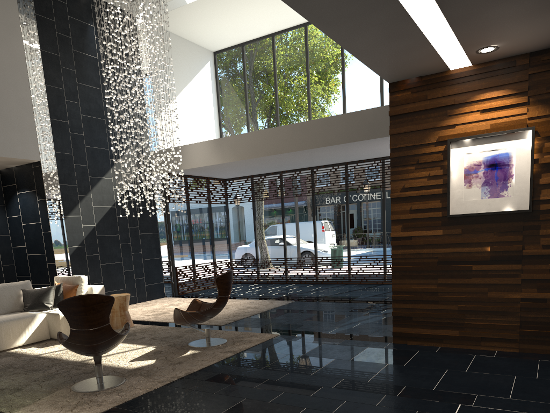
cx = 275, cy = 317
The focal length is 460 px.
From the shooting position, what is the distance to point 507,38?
12.6 feet

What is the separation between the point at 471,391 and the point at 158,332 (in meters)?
4.49

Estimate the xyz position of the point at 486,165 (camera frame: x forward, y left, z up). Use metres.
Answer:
(4.51, -2.06, 1.48)

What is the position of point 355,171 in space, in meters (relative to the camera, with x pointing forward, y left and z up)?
(10.56, -1.83, 3.33)

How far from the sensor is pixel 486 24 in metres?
3.53

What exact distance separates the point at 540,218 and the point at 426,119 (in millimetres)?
1483

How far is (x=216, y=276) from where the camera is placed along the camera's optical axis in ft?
40.0

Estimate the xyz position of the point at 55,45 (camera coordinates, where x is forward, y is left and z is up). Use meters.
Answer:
(8.16, 3.87, 4.80)

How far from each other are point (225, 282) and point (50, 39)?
606 cm

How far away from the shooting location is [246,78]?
1151 cm

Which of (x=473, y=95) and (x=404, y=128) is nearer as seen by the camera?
(x=473, y=95)

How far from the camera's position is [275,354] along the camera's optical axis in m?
5.21

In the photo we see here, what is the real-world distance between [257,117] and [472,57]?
810cm

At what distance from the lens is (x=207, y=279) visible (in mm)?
11818

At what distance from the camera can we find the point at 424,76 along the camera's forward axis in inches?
184

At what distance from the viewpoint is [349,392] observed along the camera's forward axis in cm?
385

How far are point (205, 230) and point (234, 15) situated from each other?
4752 millimetres

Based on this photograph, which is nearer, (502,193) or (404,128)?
(502,193)

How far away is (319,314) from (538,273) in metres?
3.52

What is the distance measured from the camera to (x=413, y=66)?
14.4 ft

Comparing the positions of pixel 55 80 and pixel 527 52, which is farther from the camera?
pixel 55 80

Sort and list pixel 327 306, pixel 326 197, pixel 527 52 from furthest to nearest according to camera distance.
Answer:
pixel 326 197, pixel 327 306, pixel 527 52

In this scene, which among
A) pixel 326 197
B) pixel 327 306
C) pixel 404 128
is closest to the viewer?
pixel 404 128
